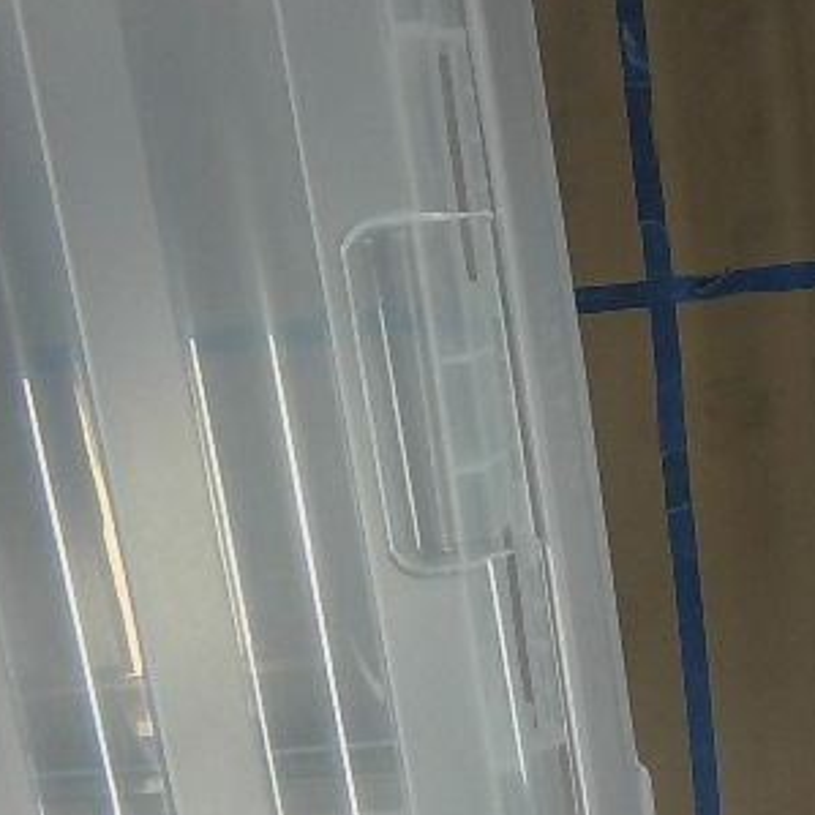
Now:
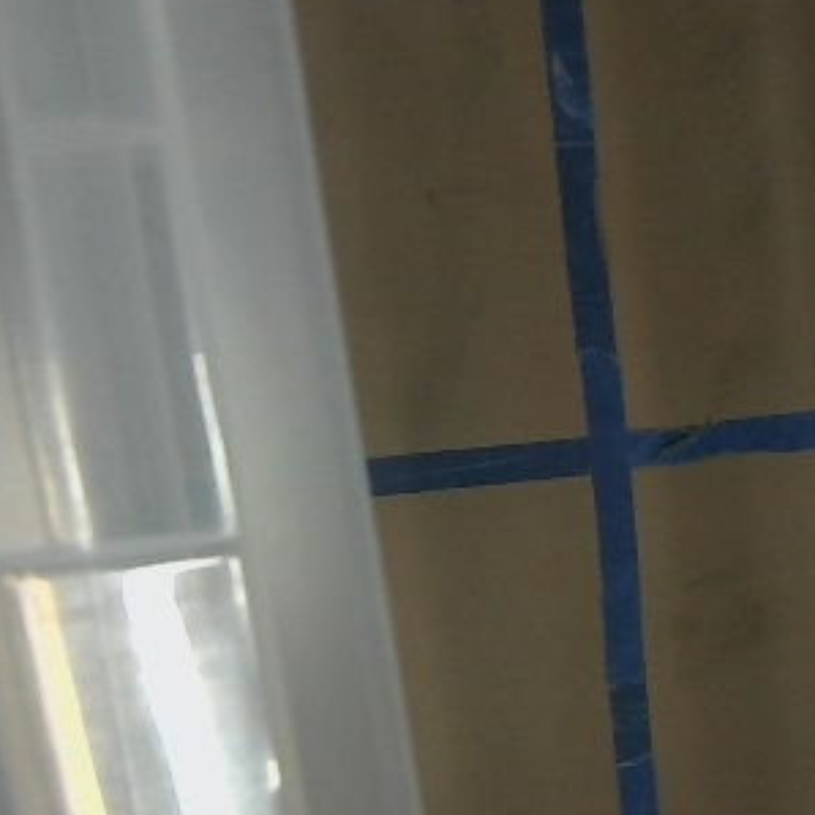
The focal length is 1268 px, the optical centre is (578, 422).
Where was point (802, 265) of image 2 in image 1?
[789, 164]
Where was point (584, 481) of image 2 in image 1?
[644, 311]
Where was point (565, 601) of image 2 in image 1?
[631, 395]
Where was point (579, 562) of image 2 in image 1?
[640, 368]
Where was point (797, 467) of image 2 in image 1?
[787, 302]
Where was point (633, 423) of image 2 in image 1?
[678, 271]
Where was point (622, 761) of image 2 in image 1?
[670, 509]
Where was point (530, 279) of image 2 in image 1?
[608, 174]
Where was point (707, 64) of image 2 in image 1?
[724, 30]
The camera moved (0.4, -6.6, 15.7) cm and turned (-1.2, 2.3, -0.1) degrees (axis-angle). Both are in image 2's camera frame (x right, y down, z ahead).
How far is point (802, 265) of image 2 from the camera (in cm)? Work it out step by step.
Match in image 1: (789, 164)
Lens distortion: small
Without the rotation = (789, 164) rotated by (1.2, -2.3, 0.1) degrees = (738, 138)
Parallax in y = 138 - 265 = -127 px
Pixels from centre = 138 - 422 = -284 px
Depth = (focal length * move down - pixels from centre * move ahead) / parallax = (1268 * (-6.6) - (-284) * 15.7) / (-127) = (-8368.8 - (-4458.8)) / (-127) = -3910 / (-127) = 30.8 cm
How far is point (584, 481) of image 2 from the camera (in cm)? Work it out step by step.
Match in image 1: (644, 311)
Lens distortion: small
Without the rotation = (644, 311) rotated by (1.2, -2.3, 0.1) degrees = (593, 284)
Parallax in y = 284 - 481 = -197 px
Pixels from centre = 284 - 422 = -138 px
Depth = (focal length * move down - pixels from centre * move ahead) / parallax = (1268 * (-6.6) - (-138) * 15.7) / (-197) = (-8368.8 - (-2166.6)) / (-197) = -6202.2 / (-197) = 31.5 cm
